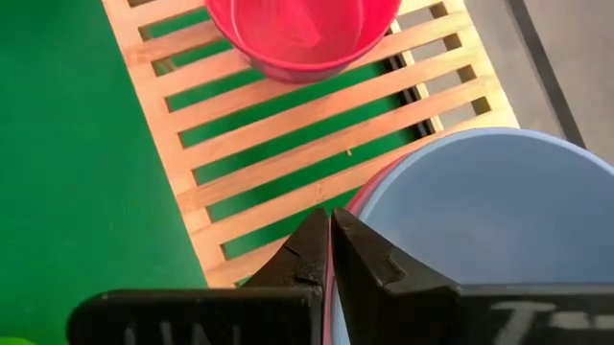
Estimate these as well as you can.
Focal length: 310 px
depth of the spot at pixel <560, 114> ... 137.1 cm
the spot at pixel <326, 140> depth estimate ... 22.7 cm
the spot at pixel <256, 228> vs the spot at pixel <587, 62> farther ... the spot at pixel <587, 62>
the spot at pixel <225, 233> distance to camera ... 21.5 cm
depth of the spot at pixel <219, 256> ... 21.3 cm
viewer distance to the spot at pixel <43, 228> ... 36.4 cm
the spot at pixel <326, 140> to the spot at pixel <219, 256> dist ... 11.1 cm
